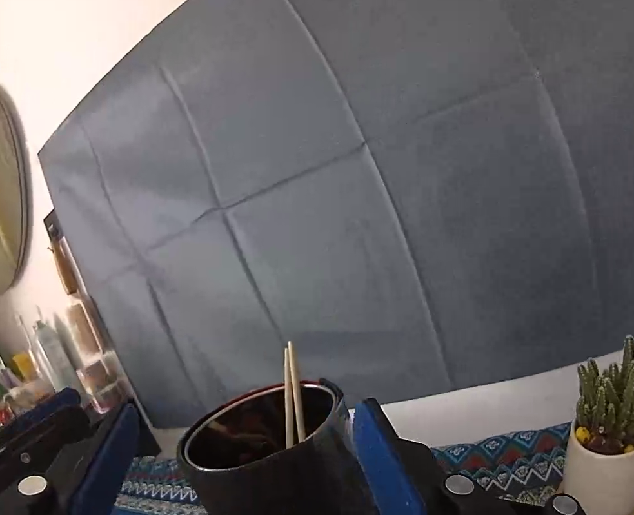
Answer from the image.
**Question:** Between the point at (128, 87) and the point at (336, 127), which is at greater depth?
**Answer:** The point at (128, 87)

**Question:** depth from camera for the point at (140, 53)
**Answer:** ~19.7 in

**Question:** The point at (519, 305) is further than the point at (433, 495) by how much?
**Answer:** ~12.6 in

**Question:** Where along the depth axis is the point at (518, 244), counting from the camera?
**Answer:** ~15.0 in

**Question:** Tell me the distance from the viewpoint to the point at (93, 231).
**Answer:** ~24.5 in

**Question:** How far is the point at (433, 495) located from the point at (140, 53)?
**Answer:** ~24.6 in

